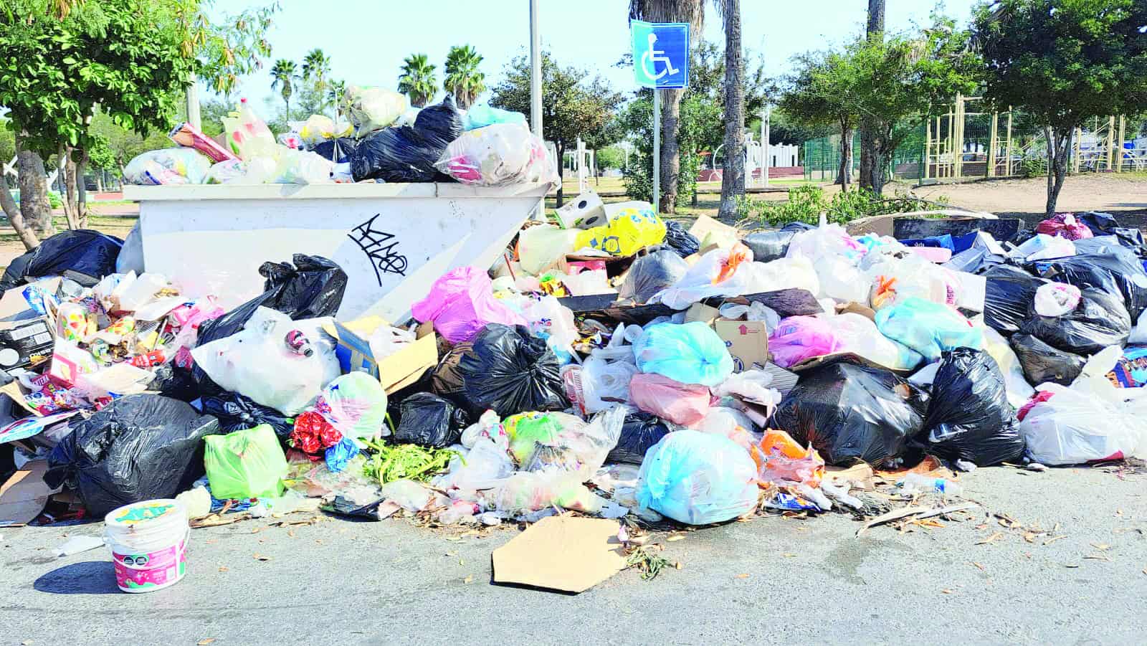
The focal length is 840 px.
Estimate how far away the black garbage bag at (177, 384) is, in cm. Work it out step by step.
Edge pixels: (155, 374), (200, 394)
Real span ≈ 24.3 cm
Span in the image = √((200 − 155)² + (394 − 374)²) = 49 px
Distance = focal length × real span / span in the image = 840 × 24.3 / 49 = 416.6 cm
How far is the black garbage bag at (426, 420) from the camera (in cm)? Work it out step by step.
Edge pixels: (395, 425), (467, 425)
Real span ≈ 35.3 cm
Span in the image = 467 − 395 = 72 px
Distance = focal length × real span / span in the image = 840 × 35.3 / 72 = 411.8 cm
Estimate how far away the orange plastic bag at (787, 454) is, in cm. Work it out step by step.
Edge pixels: (753, 459), (822, 459)
Real span ≈ 30.2 cm
Span in the image = 822 − 753 = 69 px
Distance = focal length × real span / span in the image = 840 × 30.2 / 69 = 367.7 cm
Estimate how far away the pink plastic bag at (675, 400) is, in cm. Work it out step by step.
Edge pixels: (629, 389), (709, 409)
Real span ≈ 38.5 cm
Span in the image = √((709 − 629)² + (409 − 389)²) = 82 px
Distance = focal length × real span / span in the image = 840 × 38.5 / 82 = 394.4 cm
